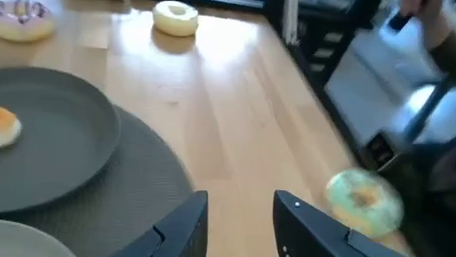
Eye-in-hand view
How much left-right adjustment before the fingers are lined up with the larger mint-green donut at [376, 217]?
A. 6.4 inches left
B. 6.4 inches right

B.

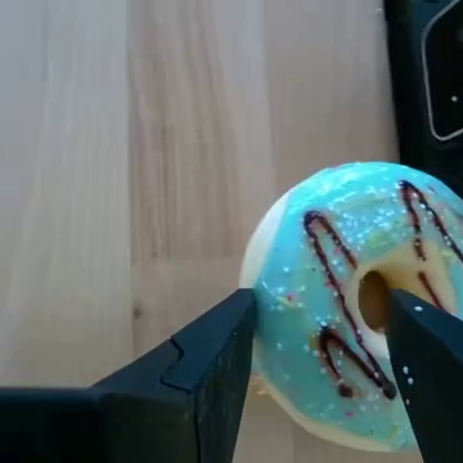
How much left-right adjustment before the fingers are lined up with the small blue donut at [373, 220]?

0.6 inches right

